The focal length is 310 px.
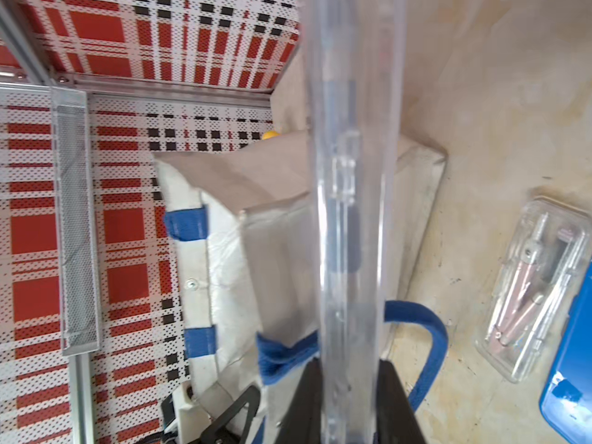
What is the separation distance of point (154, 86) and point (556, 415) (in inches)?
33.60

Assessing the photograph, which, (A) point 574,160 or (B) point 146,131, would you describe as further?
(B) point 146,131

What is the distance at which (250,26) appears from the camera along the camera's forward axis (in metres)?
0.608

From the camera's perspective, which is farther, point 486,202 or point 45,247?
point 45,247

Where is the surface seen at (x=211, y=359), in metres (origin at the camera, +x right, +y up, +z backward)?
(-0.094, -0.146, -0.378)

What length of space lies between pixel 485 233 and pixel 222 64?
65.7cm

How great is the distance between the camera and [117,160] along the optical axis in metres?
0.729

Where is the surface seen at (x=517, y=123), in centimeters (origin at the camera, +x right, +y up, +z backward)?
(17.8, 7.4, -22.5)

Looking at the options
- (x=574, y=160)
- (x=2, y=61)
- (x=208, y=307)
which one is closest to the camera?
(x=574, y=160)

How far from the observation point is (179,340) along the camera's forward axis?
0.742 m

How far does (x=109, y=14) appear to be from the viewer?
0.553 m

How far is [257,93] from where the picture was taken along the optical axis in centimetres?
84.7

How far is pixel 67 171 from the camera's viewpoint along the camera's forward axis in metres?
0.667

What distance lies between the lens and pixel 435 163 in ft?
0.948

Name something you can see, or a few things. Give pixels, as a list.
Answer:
- clear plastic compass case (347,175)

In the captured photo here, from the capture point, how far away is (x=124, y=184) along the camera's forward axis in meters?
0.731

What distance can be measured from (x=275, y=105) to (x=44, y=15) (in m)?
0.418

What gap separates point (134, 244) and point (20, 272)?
18.2 cm
